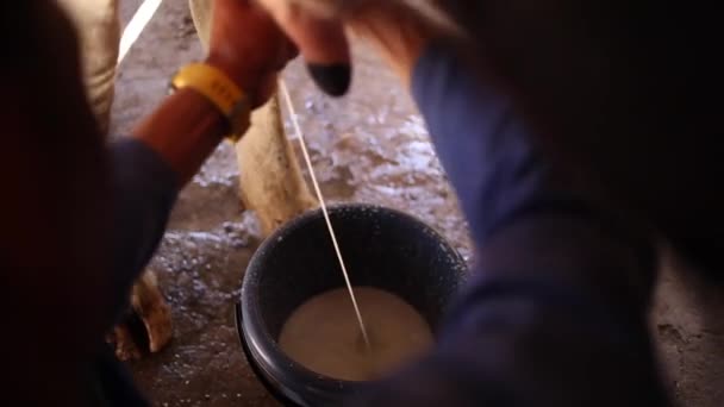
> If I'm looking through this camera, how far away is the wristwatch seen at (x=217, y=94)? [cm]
The wristwatch seen at (x=217, y=94) lies at roughly 91.5 cm from the camera.
